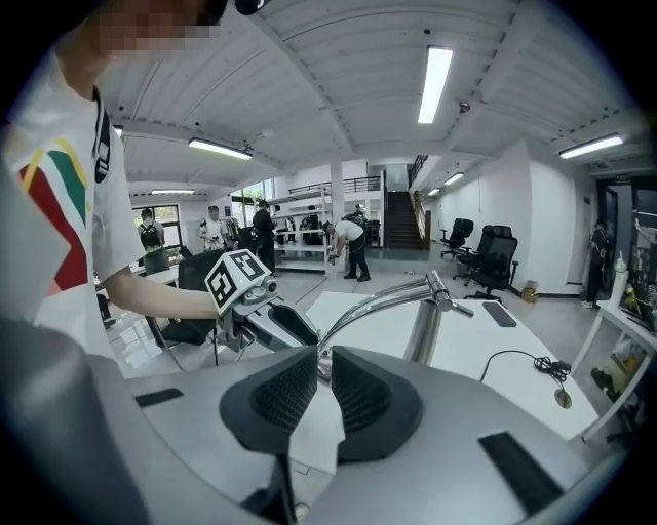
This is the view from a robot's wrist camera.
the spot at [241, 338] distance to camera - 0.23 m.
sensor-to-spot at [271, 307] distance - 0.25 m.
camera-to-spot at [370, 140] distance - 2.67 m.
